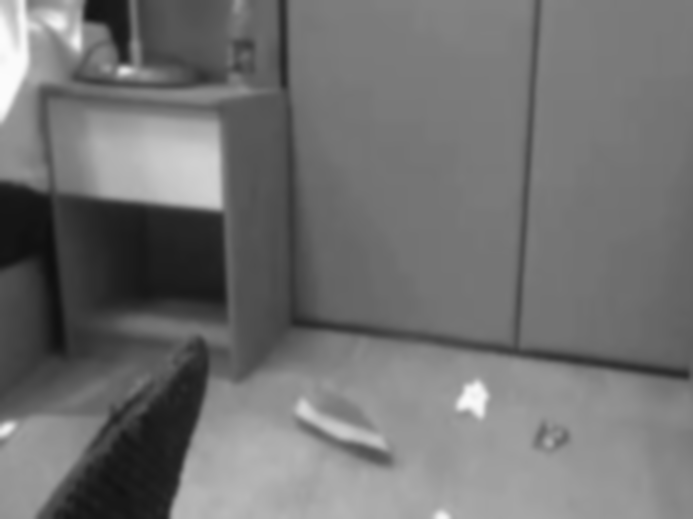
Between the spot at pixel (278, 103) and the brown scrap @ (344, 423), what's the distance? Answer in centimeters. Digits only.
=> 62
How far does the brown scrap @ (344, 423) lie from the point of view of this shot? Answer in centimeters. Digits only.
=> 119
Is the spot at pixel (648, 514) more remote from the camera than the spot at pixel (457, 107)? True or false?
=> False
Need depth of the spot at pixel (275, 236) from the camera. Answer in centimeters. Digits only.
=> 159
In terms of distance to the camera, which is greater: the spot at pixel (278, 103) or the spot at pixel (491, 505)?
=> spot at pixel (278, 103)
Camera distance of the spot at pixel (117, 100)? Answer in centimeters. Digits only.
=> 137
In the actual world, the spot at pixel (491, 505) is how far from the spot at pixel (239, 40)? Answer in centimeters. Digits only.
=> 91
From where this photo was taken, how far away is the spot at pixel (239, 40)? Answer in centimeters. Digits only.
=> 150
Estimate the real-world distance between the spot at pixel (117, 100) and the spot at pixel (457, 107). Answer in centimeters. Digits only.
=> 69
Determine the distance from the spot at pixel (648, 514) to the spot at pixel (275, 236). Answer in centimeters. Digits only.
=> 94
